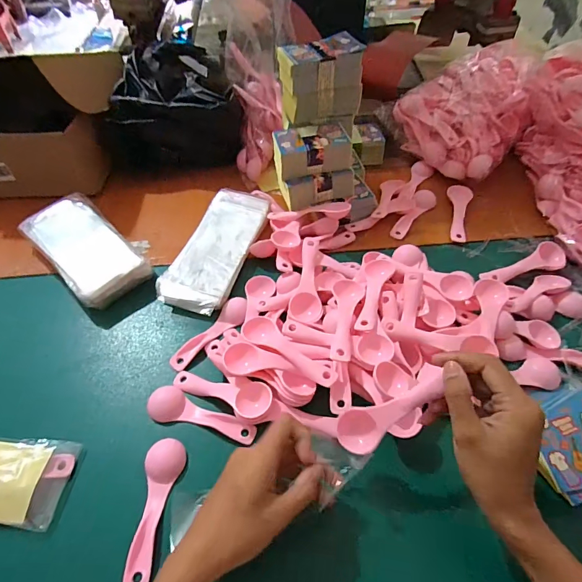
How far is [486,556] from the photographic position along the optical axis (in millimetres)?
300

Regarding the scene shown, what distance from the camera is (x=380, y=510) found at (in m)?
0.33

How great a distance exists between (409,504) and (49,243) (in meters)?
0.50

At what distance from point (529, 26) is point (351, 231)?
174.4 centimetres

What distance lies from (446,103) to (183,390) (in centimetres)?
56.6

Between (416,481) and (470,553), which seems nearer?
(470,553)

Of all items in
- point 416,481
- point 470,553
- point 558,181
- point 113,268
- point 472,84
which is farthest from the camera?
point 472,84

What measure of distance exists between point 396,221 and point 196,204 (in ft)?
1.01

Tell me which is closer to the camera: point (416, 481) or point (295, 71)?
point (416, 481)

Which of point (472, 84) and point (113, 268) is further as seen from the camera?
point (472, 84)

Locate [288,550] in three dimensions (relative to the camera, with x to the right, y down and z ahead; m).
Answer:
(-0.002, 0.218, 0.319)

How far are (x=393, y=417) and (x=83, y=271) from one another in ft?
1.25

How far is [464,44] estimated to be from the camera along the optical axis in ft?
2.88

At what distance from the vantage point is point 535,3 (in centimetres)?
153.8

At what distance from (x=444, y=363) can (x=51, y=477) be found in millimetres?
350

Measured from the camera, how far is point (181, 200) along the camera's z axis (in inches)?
23.56

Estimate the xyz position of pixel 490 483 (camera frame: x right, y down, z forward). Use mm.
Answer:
(135, 130, 257)

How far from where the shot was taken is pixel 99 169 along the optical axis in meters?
0.58

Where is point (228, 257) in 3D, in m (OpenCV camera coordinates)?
(-0.080, -0.042, 0.483)

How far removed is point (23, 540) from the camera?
15.27 inches

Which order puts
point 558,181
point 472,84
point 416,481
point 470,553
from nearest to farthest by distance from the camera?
point 470,553 < point 416,481 < point 558,181 < point 472,84

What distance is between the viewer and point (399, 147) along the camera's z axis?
651 mm

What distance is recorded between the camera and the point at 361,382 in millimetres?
374
